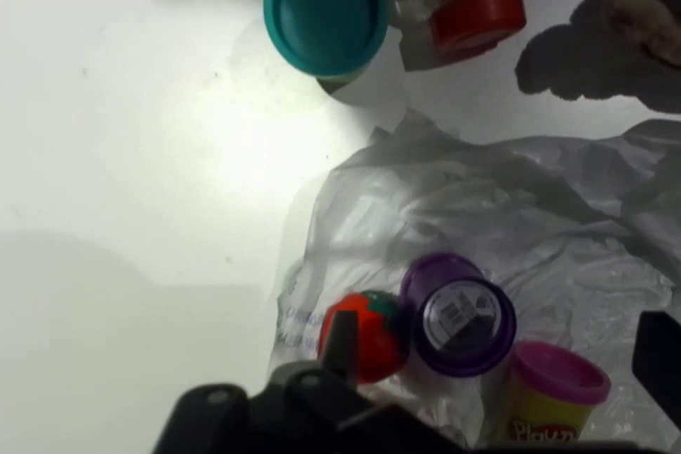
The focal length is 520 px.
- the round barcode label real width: 3.5 centimeters
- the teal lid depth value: 21.5 centimeters
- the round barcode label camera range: 23.3 centimeters
